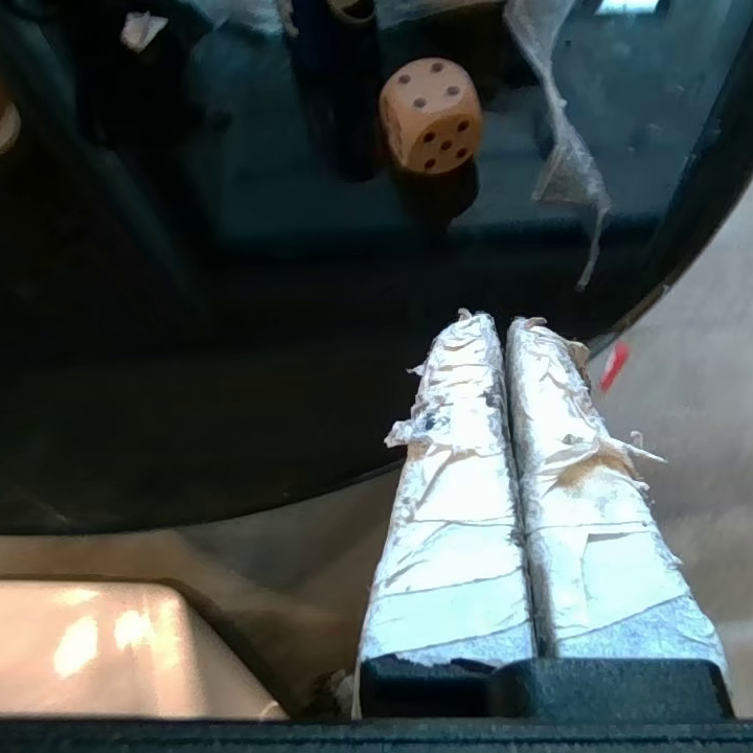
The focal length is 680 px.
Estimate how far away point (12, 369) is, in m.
0.40
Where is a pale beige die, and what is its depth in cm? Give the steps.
Pixel: (428, 95)
Endpoints: (417, 61), (447, 171)
Apparent size = sqrt((447 - 417)**2 + (171 - 61)**2) = 114 px
Physical size ~ 6.8 cm
Distance = focal length * physical size / apparent size = 680 * 6.8 / 114 = 40.6 cm
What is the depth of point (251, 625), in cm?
75.5
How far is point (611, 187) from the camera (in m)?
0.44
